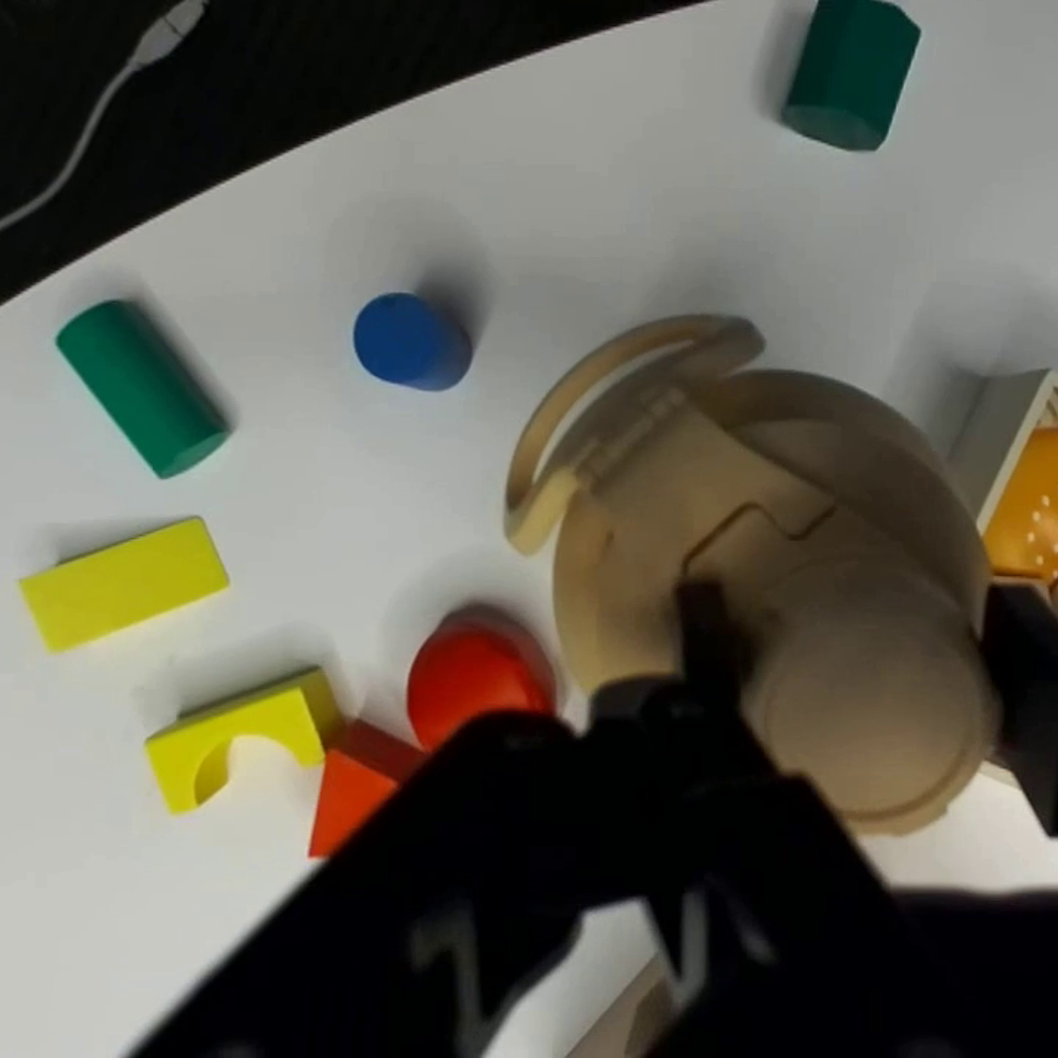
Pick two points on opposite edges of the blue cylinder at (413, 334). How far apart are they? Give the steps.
Real span ≈ 3.2 cm
Edge pixels: (413, 293), (413, 388)
Apparent span = 388 - 293 = 95 px
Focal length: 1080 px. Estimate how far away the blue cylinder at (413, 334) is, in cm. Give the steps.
Distance = focal length × real span / apparent span = 1080 × 3.2 / 95 = 36.4 cm
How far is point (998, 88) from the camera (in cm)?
41.5
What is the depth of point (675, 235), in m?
0.421
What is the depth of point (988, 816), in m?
0.430
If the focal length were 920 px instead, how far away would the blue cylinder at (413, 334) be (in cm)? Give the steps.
Distance = focal length × real span / apparent span = 920 × 3.2 / 95 = 31.0 cm
